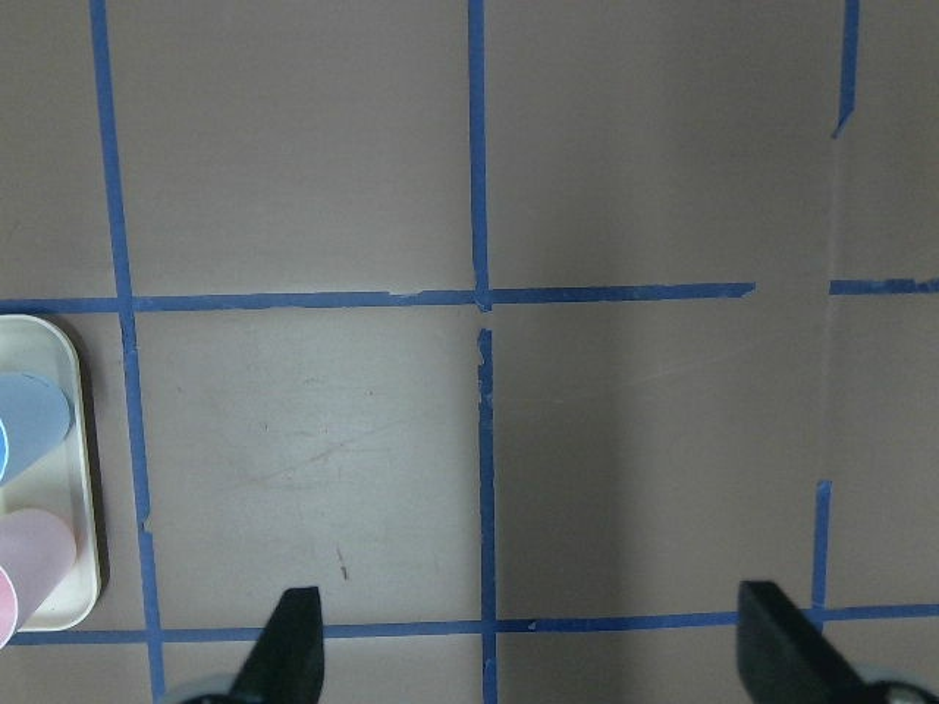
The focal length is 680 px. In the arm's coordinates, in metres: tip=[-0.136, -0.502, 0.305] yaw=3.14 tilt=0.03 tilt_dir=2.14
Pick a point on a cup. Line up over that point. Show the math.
Cup: pixel (34, 404)
Where the gripper would land: (483, 378)
Gap right in the image ≈ -0.287 m
Gap up in the image ≈ -0.006 m
Image right, in the arm's axes = (cos(yaw), sin(yaw)) = (cos(3.14), sin(3.14)) = (-1.000, 0.002)
Image up, in the arm's axes = (-sin(yaw), cos(yaw)) = (-0.002, -1.000)
Move = gap right * image right + gap up * image up = -0.287 * (-1.000, 0.002) + (-0.006) * (-0.002, -1.000) = (0.287, 0.005) m
Target = tip + move = (-0.136, -0.502) + (0.287, 0.005) = (0.151, -0.497) m
Length of the move = sqrt(0.287^2 + 0.005^2) = 0.287 m
Already lined up (within 0.02 m)? 0.287 >= 0.02, so no
